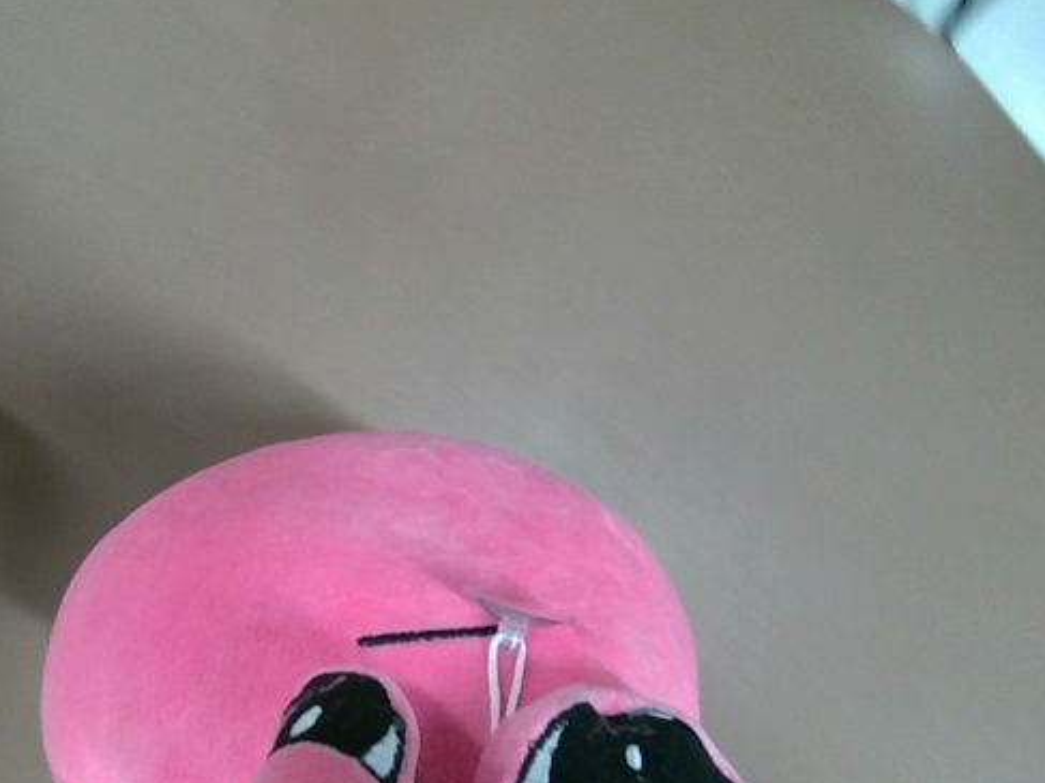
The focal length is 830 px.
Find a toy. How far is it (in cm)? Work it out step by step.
Location: (340, 621)
Edge pixels: (47, 746), (695, 694)
Span in pixels = √((695 - 47)² + (746 - 694)²) = 650 px
Actual span ≈ 16.0 cm
Depth = focal length × actual span / span in pixels = 830 × 16.0 / 650 = 20.4 cm
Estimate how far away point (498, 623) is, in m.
0.19
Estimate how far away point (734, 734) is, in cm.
49.9
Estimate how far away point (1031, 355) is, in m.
0.49
